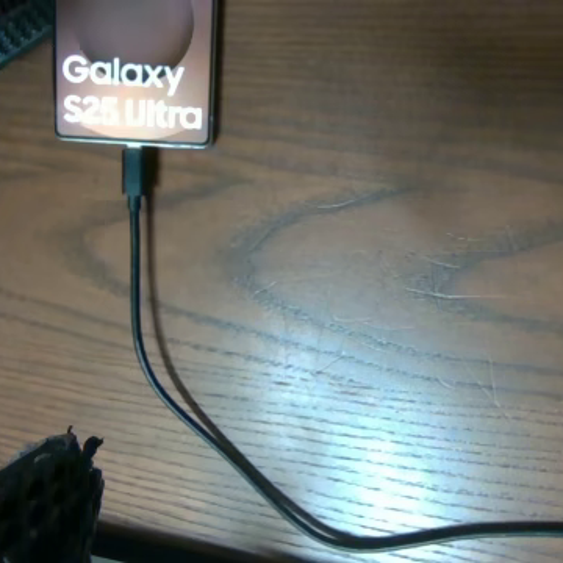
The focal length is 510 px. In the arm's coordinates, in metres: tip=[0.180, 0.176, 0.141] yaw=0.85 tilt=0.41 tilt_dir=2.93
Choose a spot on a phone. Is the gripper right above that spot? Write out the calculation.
Phone: at (133, 44)
Where the gripper would land: (393, 330)
Gap right in the picture ≈ -0.127 m
Gap up in the picture ≈ 0.139 m
Picture right, in the arm's axes = (cos(yaw), sin(yaw)) = (cos(0.85), sin(0.85)) = (0.660, 0.751)
Picture up, in the arm's axes = (-sin(yaw), cos(yaw)) = (-0.751, 0.660)
Move = gap right × picture right + gap up × picture up = -0.127 × (0.660, 0.751) + 0.139 × (-0.751, 0.660) = (-0.188, -0.004) m
Target = tip + move = (0.180, 0.176) + (-0.188, -0.004) = (-0.008, 0.172) m
Distance to move = √((-0.188)² + (-0.004)²) = 0.188 m
Lined up (within 0.02 m)? 0.188 ≥ 0.02, so no
